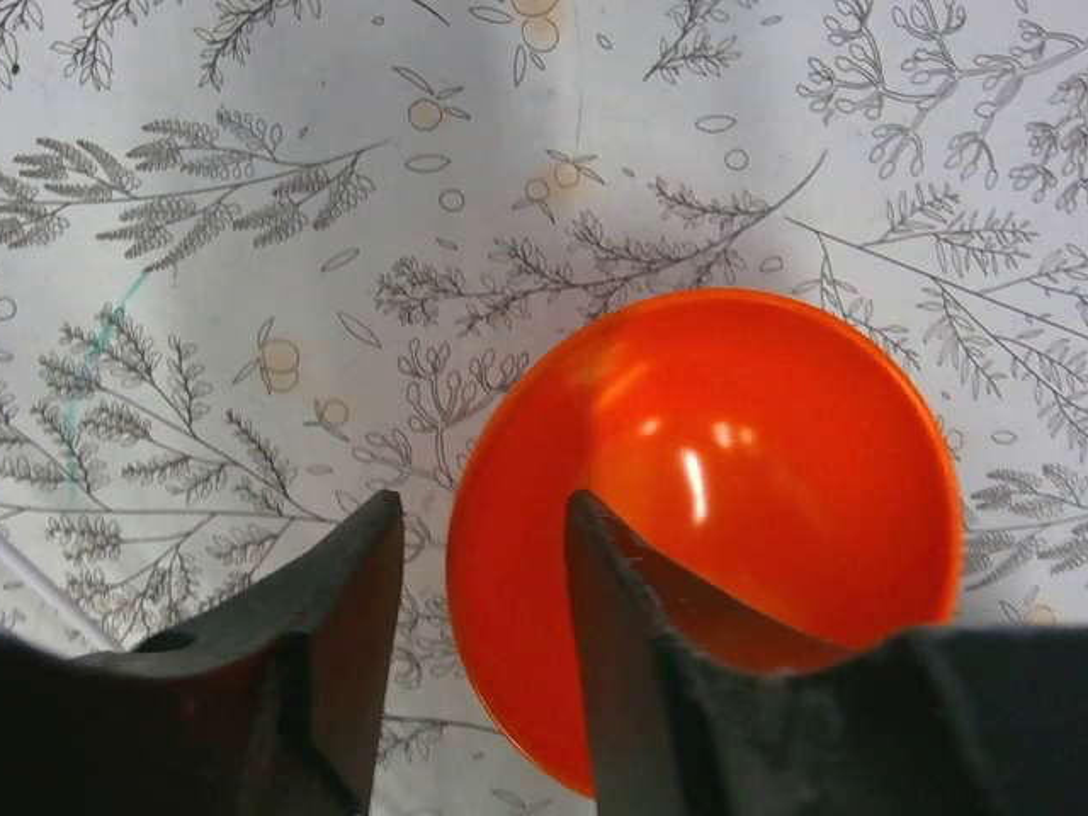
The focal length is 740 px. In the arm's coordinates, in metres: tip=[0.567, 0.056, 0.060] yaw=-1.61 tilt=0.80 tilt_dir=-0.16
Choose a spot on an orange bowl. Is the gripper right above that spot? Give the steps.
Orange bowl: pixel (716, 407)
Spot straight below the gripper: (481, 504)
Gap right in the image ≈ 0.057 m
Gap up in the image ≈ 0.018 m
Image right, in the arm's axes = (cos(yaw), sin(yaw)) = (cos(-1.61), sin(-1.61)) = (-0.039, -0.999)
Image up, in the arm's axes = (-sin(yaw), cos(yaw)) = (0.999, -0.039)
Move = gap right × image right + gap up × image up = 0.057 × (-0.039, -0.999) + 0.018 × (0.999, -0.039) = (0.016, -0.058) m
Target = tip + move = (0.567, 0.056) + (0.016, -0.058) = (0.583, -0.002) m
Length of the move = √(0.016² + (-0.058)²) = 0.060 m
Lined up (within 0.02 m)? 0.060 ≥ 0.02, so no
